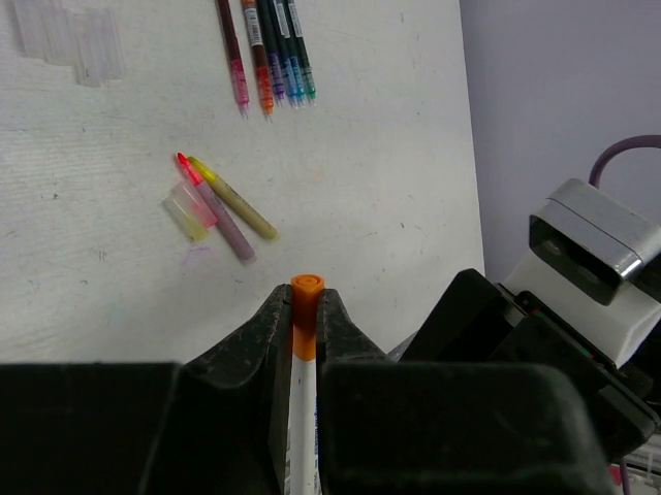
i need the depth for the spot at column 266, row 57 That's 36.1 centimeters.
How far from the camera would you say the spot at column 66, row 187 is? Roughly 24.7 centimeters from the viewpoint.
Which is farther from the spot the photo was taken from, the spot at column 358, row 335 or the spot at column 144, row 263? The spot at column 144, row 263 is farther.
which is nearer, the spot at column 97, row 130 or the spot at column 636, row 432 The spot at column 636, row 432, I think.
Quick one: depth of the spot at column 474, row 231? 73.4 centimeters, roughly.
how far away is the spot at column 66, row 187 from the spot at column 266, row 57 Best guess: 20.6 centimeters.
